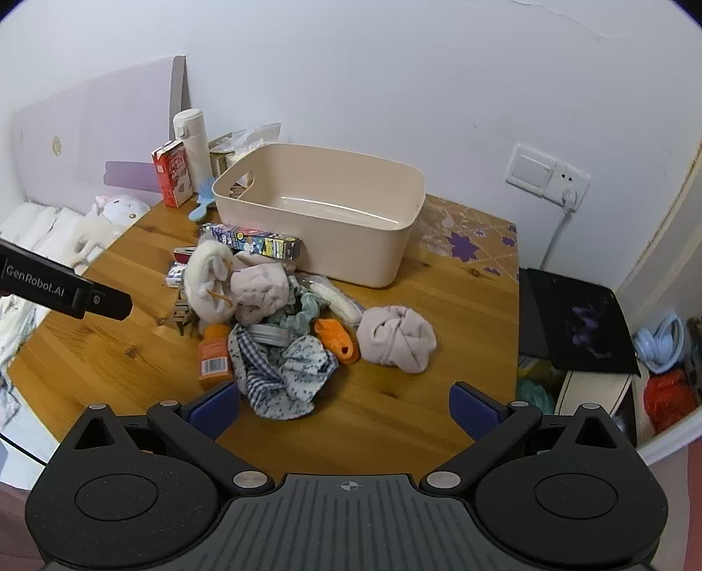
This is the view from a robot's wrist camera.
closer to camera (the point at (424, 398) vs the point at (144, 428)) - The point at (144, 428)
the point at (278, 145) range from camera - 20.5 inches
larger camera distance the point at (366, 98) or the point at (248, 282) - The point at (366, 98)
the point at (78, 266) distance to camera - 23.3 inches
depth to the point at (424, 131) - 21.9 inches
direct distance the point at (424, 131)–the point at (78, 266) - 32.1 inches
